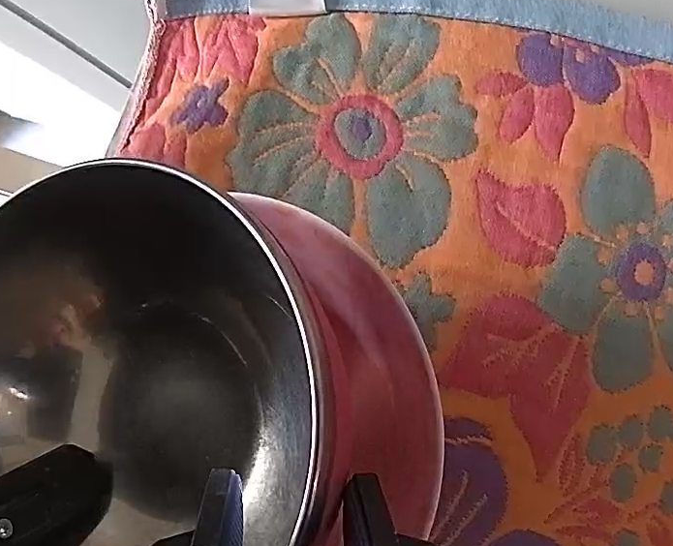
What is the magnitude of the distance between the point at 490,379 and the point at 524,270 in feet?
0.125

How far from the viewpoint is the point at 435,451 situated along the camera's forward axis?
13.2 cm

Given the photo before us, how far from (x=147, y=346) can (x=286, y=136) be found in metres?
0.106

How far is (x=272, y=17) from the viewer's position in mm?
251

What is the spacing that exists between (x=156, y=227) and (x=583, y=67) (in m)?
0.164

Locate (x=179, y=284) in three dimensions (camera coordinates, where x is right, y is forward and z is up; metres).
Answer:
(-0.042, 0.157, -0.003)

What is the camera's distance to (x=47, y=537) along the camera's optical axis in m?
0.127

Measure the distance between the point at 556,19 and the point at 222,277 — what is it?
0.167 meters

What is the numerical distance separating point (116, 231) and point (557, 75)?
16.4cm

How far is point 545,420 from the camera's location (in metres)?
0.182

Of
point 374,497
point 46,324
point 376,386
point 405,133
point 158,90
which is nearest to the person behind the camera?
point 374,497

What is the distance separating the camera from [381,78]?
8.92 inches

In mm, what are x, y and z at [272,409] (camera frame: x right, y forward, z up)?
(-16, 152, -35)

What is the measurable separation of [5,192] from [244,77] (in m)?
0.174

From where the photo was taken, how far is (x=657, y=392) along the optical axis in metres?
0.172

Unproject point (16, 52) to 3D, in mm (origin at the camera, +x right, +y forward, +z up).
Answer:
(-483, 790, 358)

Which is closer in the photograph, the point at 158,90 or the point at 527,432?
the point at 527,432

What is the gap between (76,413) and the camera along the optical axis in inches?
6.28

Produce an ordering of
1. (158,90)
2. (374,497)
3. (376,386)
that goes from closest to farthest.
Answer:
(374,497) < (376,386) < (158,90)

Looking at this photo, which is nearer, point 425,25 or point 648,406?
point 648,406

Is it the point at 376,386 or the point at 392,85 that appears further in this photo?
the point at 392,85

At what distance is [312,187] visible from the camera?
22.3 cm

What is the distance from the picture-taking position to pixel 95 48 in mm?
900
